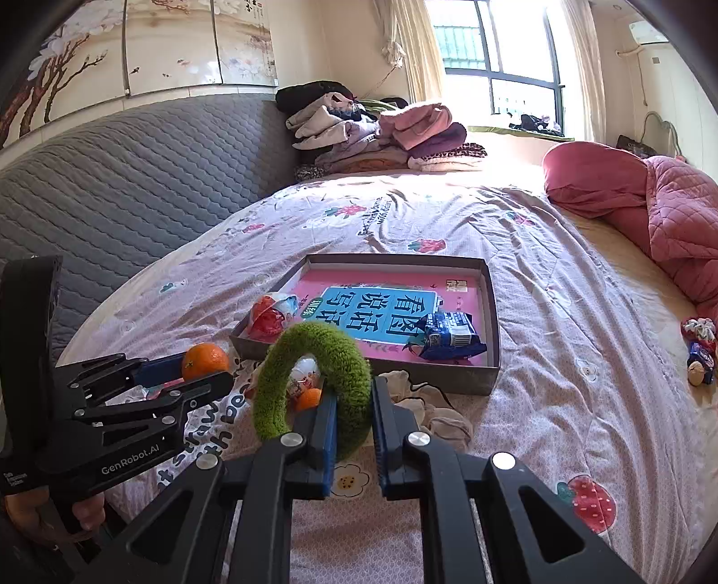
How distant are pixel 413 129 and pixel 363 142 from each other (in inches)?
10.79

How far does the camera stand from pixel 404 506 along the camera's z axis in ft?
0.516

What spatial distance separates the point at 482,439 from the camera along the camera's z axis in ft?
0.623

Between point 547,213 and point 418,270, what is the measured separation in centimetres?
42.5

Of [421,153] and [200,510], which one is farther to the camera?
[421,153]

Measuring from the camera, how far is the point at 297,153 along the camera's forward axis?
1.387 m

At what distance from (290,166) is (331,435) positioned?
150.2 centimetres

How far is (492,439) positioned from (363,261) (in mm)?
336

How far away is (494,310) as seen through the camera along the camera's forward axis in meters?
0.288

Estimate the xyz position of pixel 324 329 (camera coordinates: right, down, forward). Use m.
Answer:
(-0.016, 0.017, 0.126)

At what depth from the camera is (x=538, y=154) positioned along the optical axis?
210.5cm

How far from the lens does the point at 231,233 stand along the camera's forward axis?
0.736 meters

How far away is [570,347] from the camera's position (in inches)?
9.56

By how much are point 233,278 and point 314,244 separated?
0.604ft

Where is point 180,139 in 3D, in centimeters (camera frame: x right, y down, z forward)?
(-64.5, -57.5, 74.4)

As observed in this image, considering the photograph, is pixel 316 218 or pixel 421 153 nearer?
pixel 316 218

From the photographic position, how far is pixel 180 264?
58.8 cm

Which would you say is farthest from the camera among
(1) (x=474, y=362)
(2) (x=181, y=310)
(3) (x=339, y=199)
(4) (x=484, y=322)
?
(3) (x=339, y=199)

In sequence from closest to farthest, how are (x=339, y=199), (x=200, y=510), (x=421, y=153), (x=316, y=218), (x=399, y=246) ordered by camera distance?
(x=200, y=510) < (x=399, y=246) < (x=316, y=218) < (x=339, y=199) < (x=421, y=153)

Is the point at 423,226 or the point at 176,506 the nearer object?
the point at 176,506

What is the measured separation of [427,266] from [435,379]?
22.5cm

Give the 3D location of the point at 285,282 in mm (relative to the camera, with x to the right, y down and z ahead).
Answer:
(-115, -15, 426)

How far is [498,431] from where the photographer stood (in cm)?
19.1
